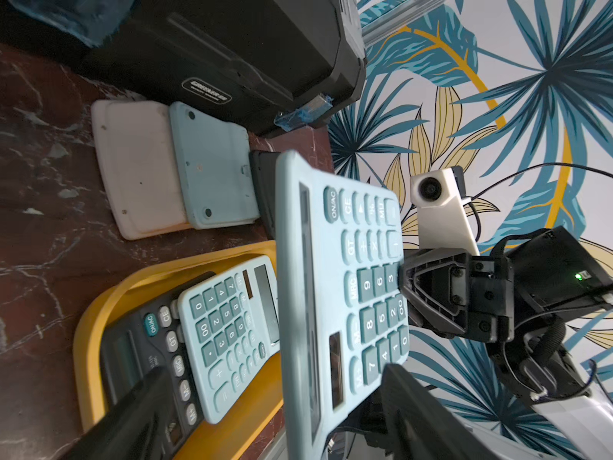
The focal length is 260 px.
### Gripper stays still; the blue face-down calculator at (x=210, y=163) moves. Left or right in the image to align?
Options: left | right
right

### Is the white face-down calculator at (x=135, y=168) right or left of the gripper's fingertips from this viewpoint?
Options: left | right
left

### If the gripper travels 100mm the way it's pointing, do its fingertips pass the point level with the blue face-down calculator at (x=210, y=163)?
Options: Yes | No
No

